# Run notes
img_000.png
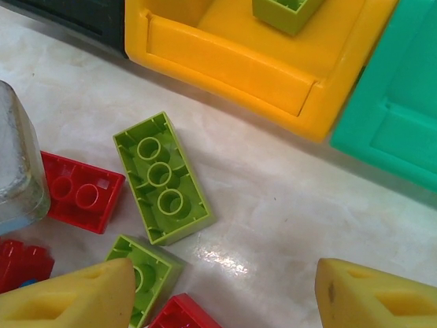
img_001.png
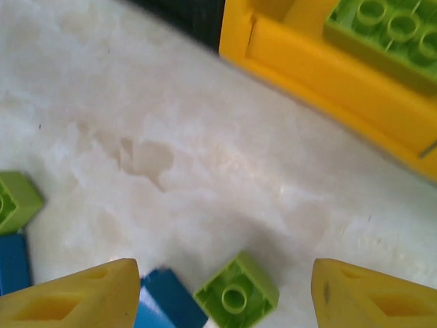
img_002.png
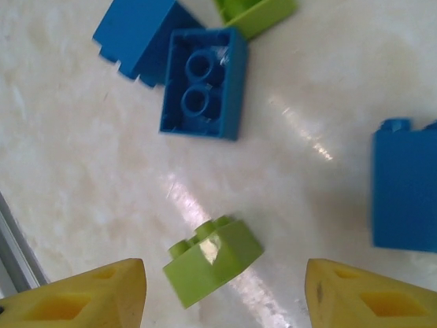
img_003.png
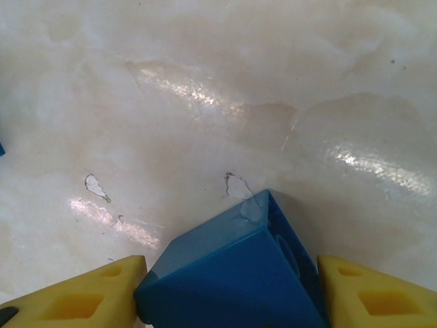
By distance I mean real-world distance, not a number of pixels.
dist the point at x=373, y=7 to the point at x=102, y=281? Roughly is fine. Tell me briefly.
Looks like 4 inches.
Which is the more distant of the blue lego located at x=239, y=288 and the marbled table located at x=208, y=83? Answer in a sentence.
That would be the marbled table.
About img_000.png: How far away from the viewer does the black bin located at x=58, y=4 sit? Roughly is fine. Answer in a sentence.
I'd estimate 7 inches.
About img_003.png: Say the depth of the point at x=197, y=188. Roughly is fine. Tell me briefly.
4 inches or so.
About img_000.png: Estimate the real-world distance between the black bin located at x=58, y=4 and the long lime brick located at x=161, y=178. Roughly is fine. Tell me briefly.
Roughly 5 inches in a straight line.
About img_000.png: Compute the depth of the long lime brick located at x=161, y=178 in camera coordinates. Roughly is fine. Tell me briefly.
Looks like 7 inches.
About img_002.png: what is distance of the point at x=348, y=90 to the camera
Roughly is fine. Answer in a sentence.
I'd say 5 inches.
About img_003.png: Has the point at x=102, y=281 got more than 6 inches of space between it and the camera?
No.
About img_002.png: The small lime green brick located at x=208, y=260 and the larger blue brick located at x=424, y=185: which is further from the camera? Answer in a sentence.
I think the small lime green brick.
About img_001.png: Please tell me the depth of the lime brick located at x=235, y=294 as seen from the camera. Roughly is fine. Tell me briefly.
Estimated at 6 inches.
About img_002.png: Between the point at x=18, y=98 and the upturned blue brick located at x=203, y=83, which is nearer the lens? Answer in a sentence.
The upturned blue brick located at x=203, y=83 is nearer.
